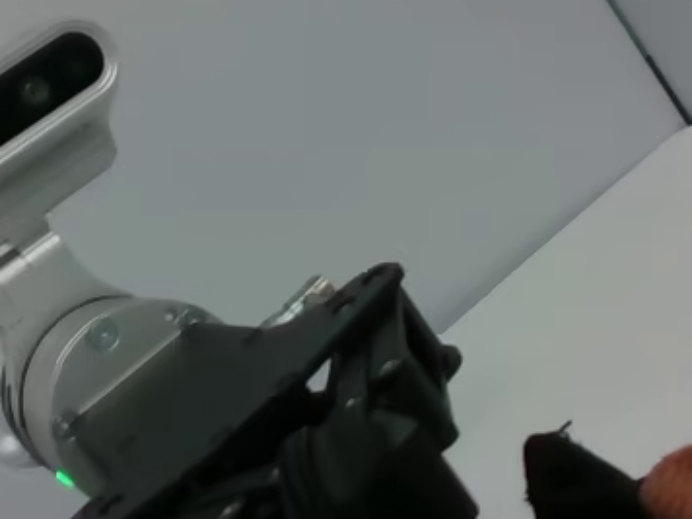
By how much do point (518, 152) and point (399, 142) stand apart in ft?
0.300

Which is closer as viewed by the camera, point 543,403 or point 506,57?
point 543,403

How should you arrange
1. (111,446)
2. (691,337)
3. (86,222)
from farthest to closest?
(86,222) → (691,337) → (111,446)

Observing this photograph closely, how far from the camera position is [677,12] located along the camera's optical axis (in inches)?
31.20

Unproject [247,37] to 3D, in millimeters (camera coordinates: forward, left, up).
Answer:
(794, 67, 150)

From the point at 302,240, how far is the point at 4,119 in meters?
0.515

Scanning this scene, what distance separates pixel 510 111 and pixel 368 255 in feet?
0.483

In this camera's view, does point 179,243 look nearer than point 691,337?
No

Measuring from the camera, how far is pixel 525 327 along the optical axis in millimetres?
781

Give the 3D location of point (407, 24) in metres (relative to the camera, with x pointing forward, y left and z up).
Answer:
(0.823, -0.043, 0.165)

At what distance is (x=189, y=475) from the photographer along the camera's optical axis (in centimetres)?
25.6

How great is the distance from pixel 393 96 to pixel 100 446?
55.5 cm

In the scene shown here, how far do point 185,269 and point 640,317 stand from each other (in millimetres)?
309

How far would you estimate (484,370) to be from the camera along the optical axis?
77.0 cm

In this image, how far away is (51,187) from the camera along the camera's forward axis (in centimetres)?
34.2

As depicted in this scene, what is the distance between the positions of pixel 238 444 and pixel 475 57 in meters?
0.623

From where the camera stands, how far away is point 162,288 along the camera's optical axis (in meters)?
0.817

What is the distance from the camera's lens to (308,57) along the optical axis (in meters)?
0.808

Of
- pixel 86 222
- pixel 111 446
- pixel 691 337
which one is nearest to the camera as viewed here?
pixel 111 446

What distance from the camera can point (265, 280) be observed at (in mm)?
835

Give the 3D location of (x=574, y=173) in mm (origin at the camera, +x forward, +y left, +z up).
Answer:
(879, -170, 64)

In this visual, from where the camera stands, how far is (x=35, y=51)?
32.5 centimetres

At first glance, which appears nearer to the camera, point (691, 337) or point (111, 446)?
point (111, 446)
